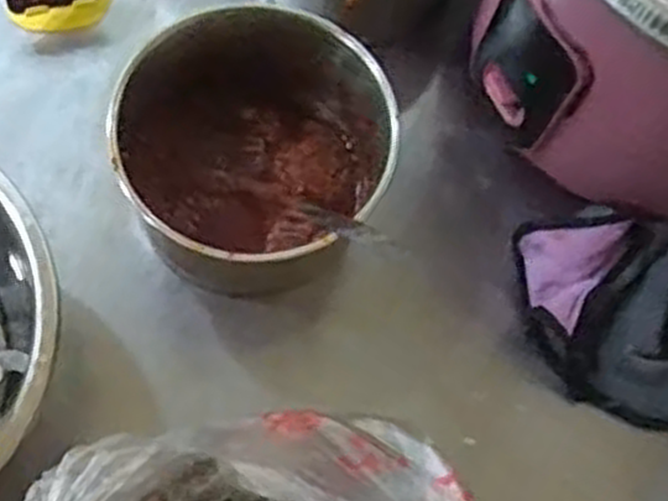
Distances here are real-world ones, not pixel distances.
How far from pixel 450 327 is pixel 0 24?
435 millimetres

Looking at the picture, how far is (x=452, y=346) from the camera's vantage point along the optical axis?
0.72 m

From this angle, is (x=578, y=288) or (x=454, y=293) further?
(x=454, y=293)

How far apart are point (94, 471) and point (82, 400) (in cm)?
16.7

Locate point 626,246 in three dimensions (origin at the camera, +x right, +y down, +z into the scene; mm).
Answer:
(198, -2, 684)

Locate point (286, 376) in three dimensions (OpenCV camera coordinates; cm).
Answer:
(-3.6, 9.2, 69.1)

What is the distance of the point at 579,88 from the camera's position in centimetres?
63.9

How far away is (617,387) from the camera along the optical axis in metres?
0.69

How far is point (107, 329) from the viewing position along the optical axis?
2.221ft

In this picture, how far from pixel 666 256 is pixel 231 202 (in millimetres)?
307

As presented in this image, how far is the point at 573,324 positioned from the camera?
67.0 cm

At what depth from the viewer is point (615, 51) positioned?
25.98 inches

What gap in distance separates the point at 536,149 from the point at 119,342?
33.0cm

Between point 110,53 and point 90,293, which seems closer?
point 90,293

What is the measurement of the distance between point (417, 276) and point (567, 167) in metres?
0.13

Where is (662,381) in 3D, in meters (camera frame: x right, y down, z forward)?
(0.223, 0.090, 0.688)

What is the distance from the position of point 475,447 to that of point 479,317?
106mm

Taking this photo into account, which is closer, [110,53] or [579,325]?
[579,325]

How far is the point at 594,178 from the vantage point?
0.72 meters

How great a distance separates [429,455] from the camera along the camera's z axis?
1.944ft

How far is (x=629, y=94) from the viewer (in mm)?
672
